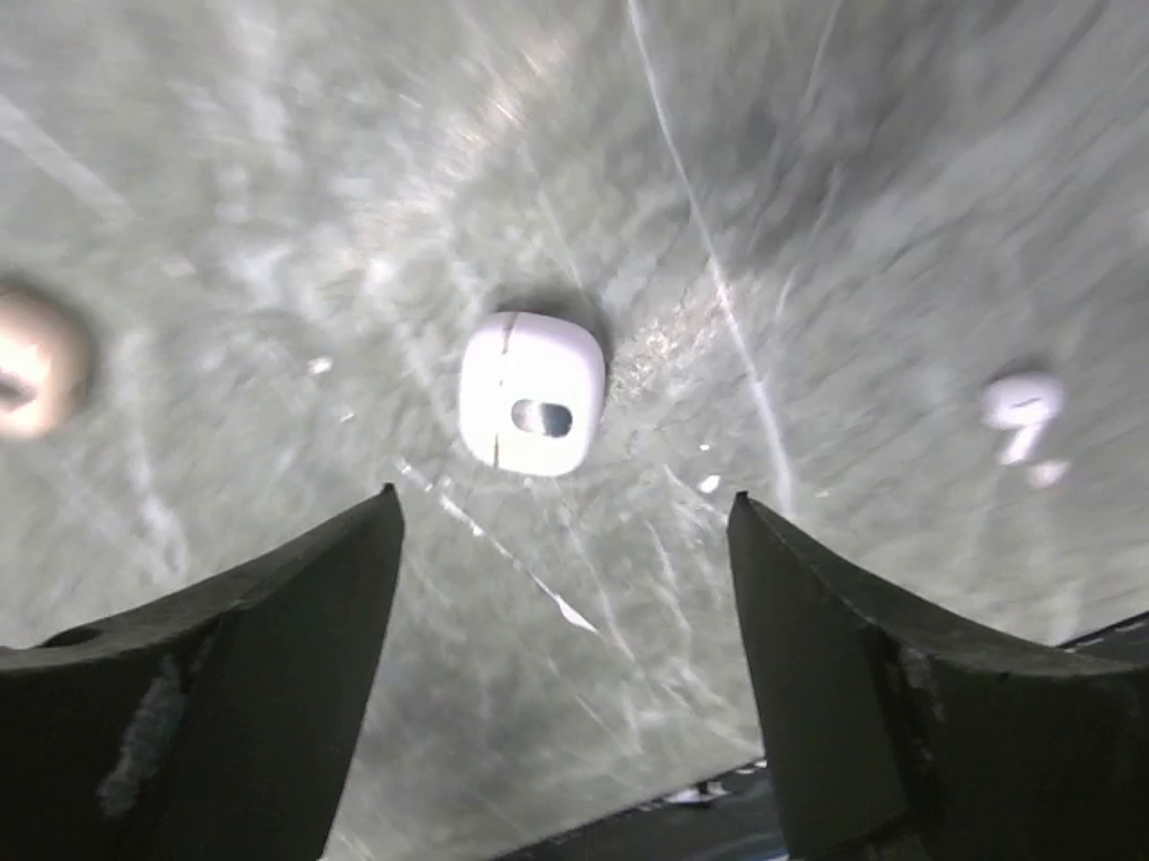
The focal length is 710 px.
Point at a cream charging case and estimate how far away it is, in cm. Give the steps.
Location: (532, 381)
Endpoints: (520, 473), (542, 317)
Apparent size = √((542 - 520)² + (473 - 317)²) = 158 px
Actual size ≈ 5.1 cm
Depth = focal length · actual size / apparent size = 710 · 5.1 / 158 = 22.9 cm
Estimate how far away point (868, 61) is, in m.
0.174
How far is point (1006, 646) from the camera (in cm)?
7.3
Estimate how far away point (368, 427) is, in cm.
25.9
